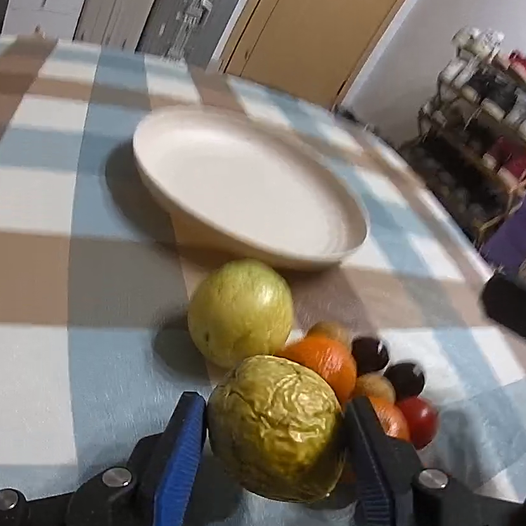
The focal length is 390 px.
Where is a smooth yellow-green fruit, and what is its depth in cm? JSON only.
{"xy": [241, 310], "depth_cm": 17.7}
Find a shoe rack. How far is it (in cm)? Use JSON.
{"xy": [507, 113], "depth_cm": 146.7}
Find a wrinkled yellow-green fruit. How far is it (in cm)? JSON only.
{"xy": [278, 438], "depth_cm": 10.8}
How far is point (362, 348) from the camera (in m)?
0.242
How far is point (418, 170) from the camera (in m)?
1.931
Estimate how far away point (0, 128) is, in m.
0.245
